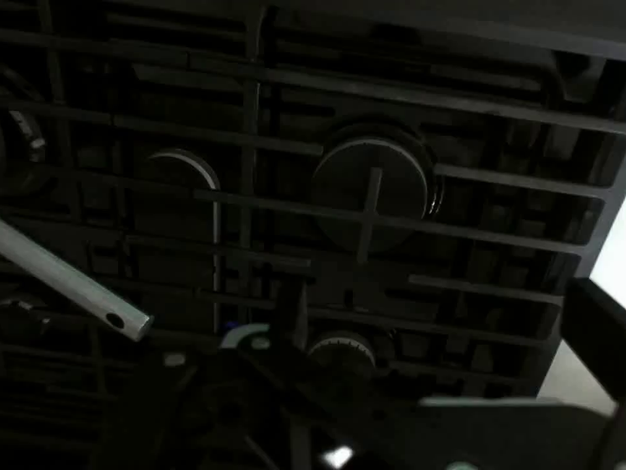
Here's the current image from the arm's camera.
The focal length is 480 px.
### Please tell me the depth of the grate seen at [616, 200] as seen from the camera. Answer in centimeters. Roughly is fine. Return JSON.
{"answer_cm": 36}

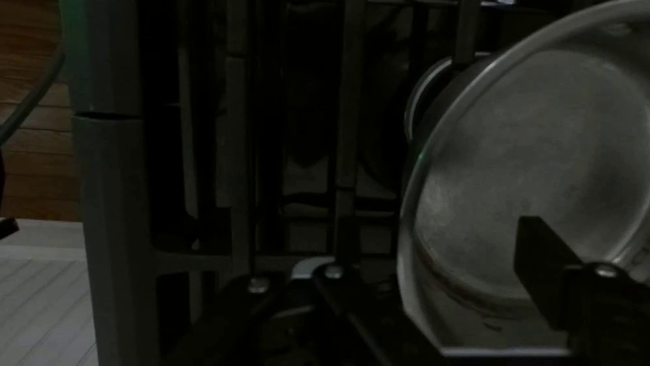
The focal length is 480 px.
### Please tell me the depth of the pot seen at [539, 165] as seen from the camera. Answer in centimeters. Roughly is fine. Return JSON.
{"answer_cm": 23}

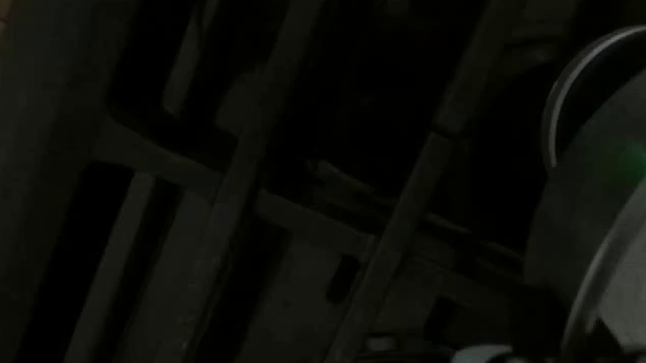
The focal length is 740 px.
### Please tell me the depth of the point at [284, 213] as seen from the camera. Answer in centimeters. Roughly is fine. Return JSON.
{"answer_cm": 23}

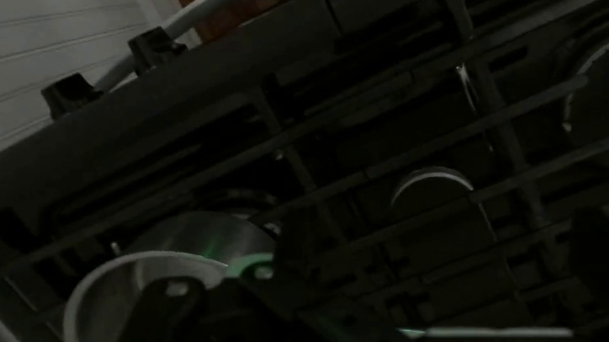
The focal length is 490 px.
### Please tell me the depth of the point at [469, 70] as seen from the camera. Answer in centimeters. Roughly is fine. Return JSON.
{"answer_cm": 32}

